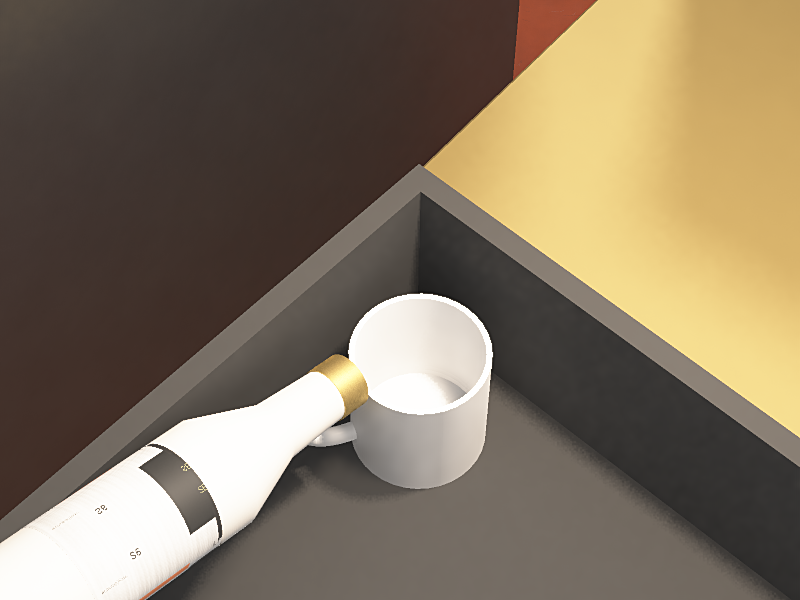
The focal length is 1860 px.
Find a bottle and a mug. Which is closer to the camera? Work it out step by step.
Bottle: pixel (174, 496), depth ≈ 86.4 cm
Mug: pixel (419, 373), depth ≈ 106.0 cm
Depths: 86.4 < 106.0
Closer to the camera: bottle
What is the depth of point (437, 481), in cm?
101.8
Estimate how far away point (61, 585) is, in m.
0.82
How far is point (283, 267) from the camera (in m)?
1.47
